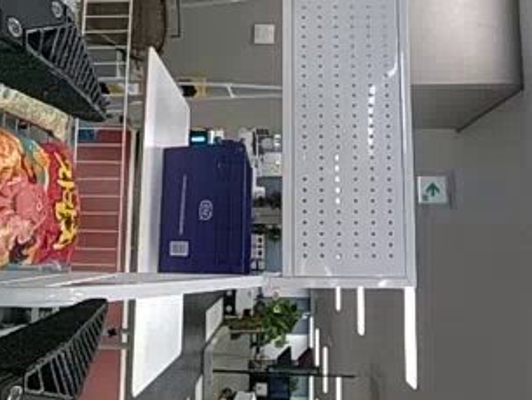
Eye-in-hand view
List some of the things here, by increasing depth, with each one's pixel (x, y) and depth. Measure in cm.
- white pegboard panel: [349, 212]; 55.5 cm
- white table: [157, 329]; 142.3 cm
- dark blue box: [206, 191]; 143.8 cm
- green exit sign: [431, 189]; 311.6 cm

